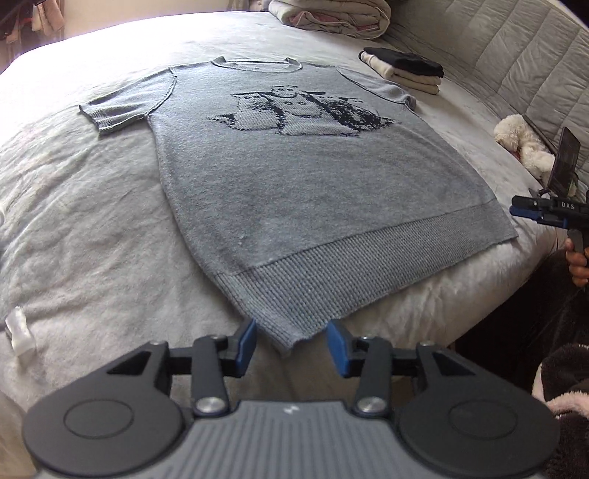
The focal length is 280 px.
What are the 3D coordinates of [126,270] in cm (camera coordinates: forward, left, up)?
(17.9, 12.2, -0.8)

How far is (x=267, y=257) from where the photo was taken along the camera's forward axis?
0.21 metres

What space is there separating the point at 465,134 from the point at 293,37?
62.6cm

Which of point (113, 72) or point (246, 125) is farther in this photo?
point (113, 72)

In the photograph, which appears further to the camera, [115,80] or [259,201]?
[115,80]

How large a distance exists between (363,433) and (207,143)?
0.29m

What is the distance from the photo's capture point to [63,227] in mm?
184

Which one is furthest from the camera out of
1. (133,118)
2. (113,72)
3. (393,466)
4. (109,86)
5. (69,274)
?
(113,72)

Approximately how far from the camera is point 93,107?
0.960 feet

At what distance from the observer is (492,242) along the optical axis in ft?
0.92

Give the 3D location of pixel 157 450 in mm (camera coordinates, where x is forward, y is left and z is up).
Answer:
(39, 26, -37)

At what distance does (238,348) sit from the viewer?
0.341 feet

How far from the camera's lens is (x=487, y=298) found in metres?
0.24

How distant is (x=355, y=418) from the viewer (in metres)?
0.05

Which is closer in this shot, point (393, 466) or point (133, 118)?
point (393, 466)

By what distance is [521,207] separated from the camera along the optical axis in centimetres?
28.0

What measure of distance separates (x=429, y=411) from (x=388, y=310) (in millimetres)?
157

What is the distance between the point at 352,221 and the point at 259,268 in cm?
9.7

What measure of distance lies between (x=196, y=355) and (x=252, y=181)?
194 mm

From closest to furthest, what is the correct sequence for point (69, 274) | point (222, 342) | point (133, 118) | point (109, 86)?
point (222, 342) < point (69, 274) < point (133, 118) < point (109, 86)

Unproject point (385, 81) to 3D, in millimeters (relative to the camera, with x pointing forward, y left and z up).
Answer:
(523, -224, 421)

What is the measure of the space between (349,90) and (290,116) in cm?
20.3

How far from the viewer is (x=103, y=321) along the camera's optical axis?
0.508 feet
